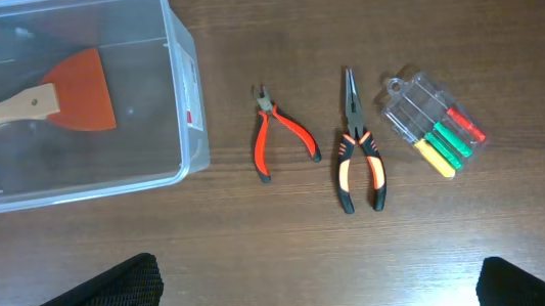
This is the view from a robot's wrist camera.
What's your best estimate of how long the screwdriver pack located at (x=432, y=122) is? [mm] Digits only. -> 136
